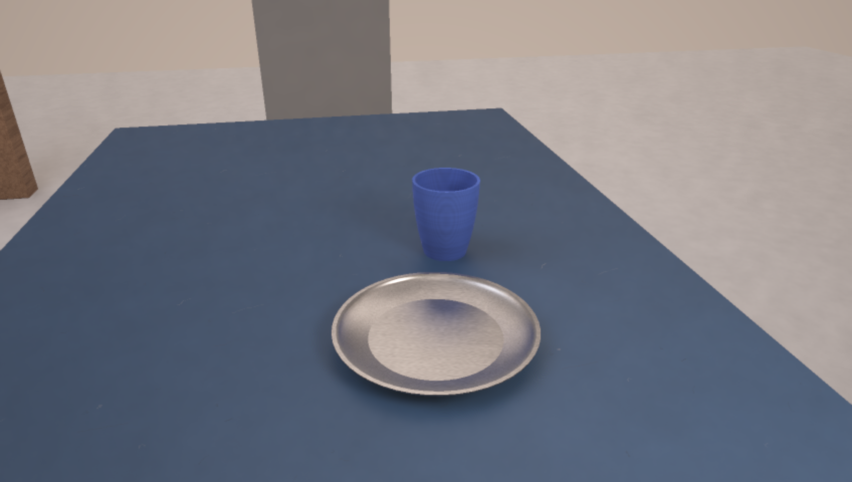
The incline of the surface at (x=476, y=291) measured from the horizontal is 22 deg.
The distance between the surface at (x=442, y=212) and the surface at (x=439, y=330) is 13.9 centimeters.
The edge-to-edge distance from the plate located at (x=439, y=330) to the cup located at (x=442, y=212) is 4.5 centimeters.
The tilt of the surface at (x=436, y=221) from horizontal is 83 deg.
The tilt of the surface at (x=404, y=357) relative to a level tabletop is 0 deg.
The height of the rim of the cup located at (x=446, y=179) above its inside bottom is 8.2 centimeters.
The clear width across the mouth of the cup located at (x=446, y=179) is 6.7 centimeters.
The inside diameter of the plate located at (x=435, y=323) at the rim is 17.8 centimeters.
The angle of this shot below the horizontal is 27 deg.
